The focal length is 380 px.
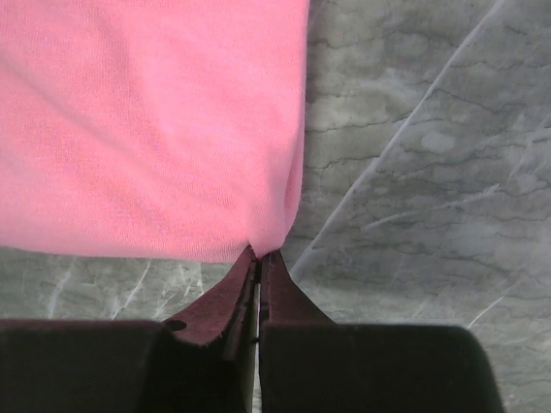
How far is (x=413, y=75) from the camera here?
11.1 centimetres

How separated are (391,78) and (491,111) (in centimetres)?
3.2

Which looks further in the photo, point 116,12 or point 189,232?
point 189,232

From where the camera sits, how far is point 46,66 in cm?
11.7

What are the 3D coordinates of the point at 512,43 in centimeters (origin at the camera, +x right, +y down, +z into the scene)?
(6.5, -4.5, 10.4)

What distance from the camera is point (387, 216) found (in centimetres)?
13.6

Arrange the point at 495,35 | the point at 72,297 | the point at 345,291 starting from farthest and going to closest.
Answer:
the point at 72,297 → the point at 345,291 → the point at 495,35

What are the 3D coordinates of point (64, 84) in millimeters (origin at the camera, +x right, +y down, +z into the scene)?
(-66, -38, 119)

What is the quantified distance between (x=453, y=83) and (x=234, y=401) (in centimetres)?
10.2

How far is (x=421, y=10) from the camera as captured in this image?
4.04 inches

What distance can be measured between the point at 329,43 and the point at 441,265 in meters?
0.09

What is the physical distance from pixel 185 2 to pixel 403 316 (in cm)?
14.0

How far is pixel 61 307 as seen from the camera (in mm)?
183

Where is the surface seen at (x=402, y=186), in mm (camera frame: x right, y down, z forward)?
(43, -7, 129)

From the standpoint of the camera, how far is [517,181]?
12.3cm

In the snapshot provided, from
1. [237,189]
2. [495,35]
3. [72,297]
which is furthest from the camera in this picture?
[72,297]

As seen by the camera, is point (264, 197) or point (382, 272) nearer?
point (264, 197)

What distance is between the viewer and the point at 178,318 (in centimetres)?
8.1

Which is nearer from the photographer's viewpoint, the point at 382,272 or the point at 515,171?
the point at 515,171

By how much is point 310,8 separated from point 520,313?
0.14m

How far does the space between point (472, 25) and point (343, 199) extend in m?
0.06

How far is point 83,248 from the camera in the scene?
0.490 feet

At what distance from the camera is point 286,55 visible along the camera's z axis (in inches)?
4.23
